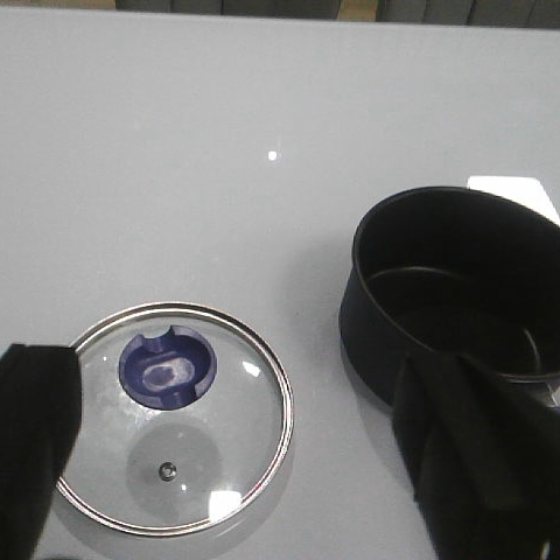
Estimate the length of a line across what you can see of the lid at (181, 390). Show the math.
True size ≈ 17.1 cm
Opposite edges: (166, 536), (191, 304)
Size in pixels = √((191 − 166)² + (536 − 304)²) = 233 px
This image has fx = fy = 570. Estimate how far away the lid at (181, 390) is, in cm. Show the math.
Depth = focal length × true size / size in pixels = 570 × 17.1 / 233 = 41.8 cm
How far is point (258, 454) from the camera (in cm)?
37.9
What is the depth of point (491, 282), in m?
0.466
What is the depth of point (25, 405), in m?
0.088
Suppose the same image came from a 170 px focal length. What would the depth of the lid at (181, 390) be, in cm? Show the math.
Depth = focal length × true size / size in pixels = 170 × 17.1 / 233 = 12.5 cm
